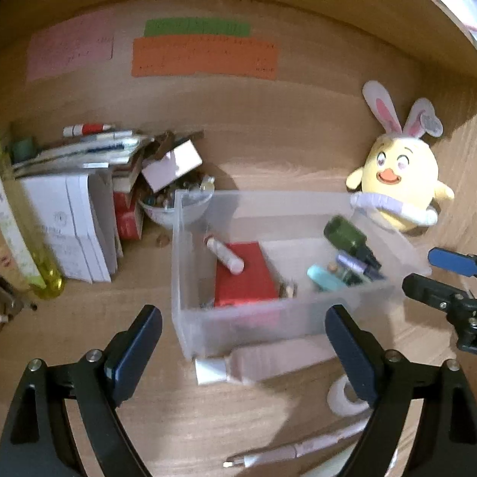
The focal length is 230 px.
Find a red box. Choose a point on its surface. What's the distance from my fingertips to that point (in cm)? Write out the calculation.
Where the fingertips would meet: at (243, 306), depth ≈ 13.1 cm
Red box: at (244, 273), depth ≈ 23.4 cm
Forward = object depth - fingertip depth = 23.4 - 13.1 = 10.3 cm
Right of the fingertips ≈ 0.1 cm
Down from the fingertips ≈ -0.7 cm
Total distance = √(forward² + right² + down²) = √(10.3² + 0.1² + (-0.7)²) = 10.3 cm
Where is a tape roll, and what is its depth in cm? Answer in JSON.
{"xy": [343, 395], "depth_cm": 14.7}
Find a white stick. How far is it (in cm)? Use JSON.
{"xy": [225, 254], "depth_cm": 24.5}
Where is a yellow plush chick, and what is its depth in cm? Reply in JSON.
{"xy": [400, 178], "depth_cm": 31.1}
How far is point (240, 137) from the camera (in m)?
0.339
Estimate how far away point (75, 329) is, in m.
0.187
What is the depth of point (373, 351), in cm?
7.1
